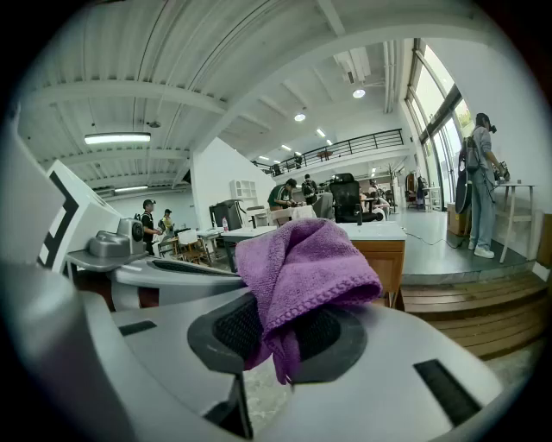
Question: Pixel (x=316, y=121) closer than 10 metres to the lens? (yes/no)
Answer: yes

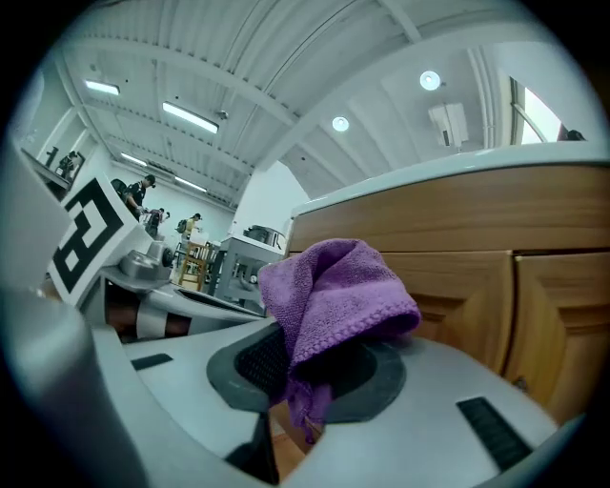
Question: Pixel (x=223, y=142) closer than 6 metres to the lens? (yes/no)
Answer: yes

